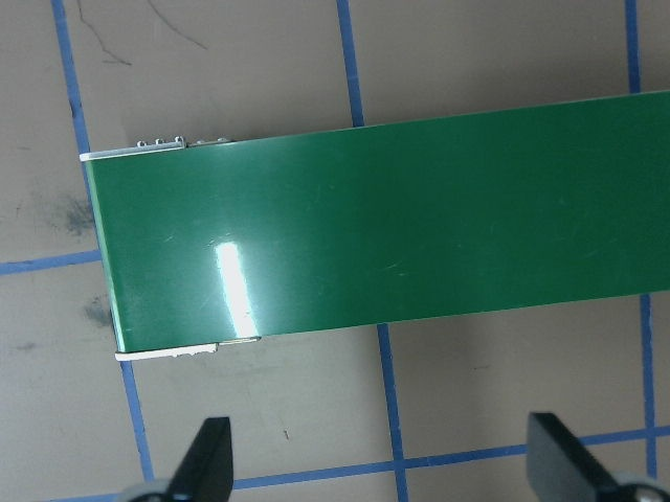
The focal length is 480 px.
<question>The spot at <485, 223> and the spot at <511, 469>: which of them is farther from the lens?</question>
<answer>spot at <511, 469></answer>
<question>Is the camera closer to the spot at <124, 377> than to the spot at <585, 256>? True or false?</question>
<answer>false</answer>
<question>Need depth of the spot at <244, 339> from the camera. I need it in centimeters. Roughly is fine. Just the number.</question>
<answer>38</answer>
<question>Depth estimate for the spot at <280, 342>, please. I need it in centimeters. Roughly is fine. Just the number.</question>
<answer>45</answer>
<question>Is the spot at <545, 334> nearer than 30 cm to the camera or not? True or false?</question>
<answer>false</answer>
